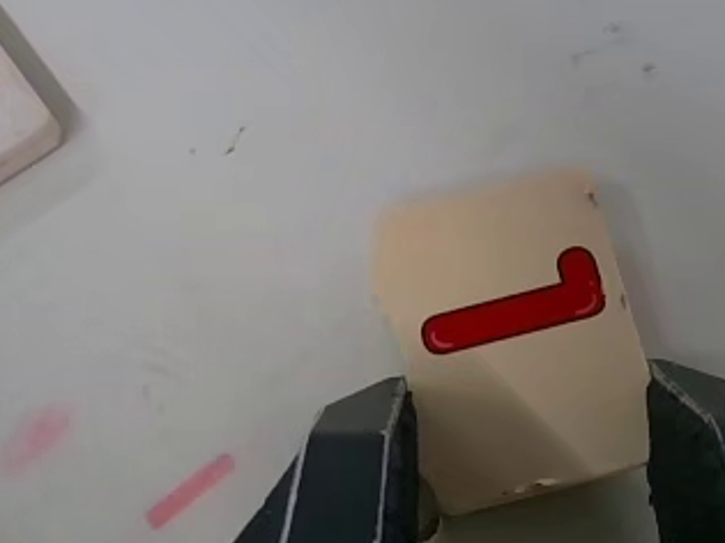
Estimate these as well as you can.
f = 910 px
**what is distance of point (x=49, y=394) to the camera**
approximately 10.8 cm

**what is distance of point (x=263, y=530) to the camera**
approximately 7.0 cm

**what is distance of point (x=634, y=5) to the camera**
approximately 12.2 cm

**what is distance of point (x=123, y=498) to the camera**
approximately 10.2 cm

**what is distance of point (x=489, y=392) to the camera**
approximately 9.5 cm

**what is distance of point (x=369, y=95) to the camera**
approximately 12.0 cm

